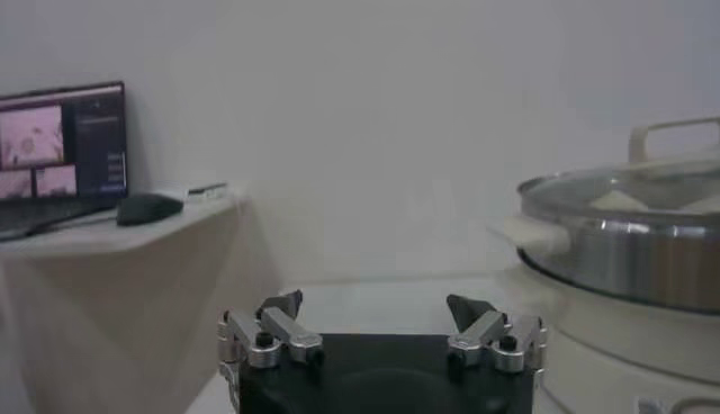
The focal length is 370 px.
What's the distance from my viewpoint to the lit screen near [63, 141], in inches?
Around 30.5 in.
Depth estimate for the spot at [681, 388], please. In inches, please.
11.2 in.
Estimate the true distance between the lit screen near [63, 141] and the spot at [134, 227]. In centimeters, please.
Just about 44.8 cm.
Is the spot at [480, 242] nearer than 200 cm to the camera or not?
Yes
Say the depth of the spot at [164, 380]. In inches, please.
That's 34.7 in.
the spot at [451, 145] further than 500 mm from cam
Yes
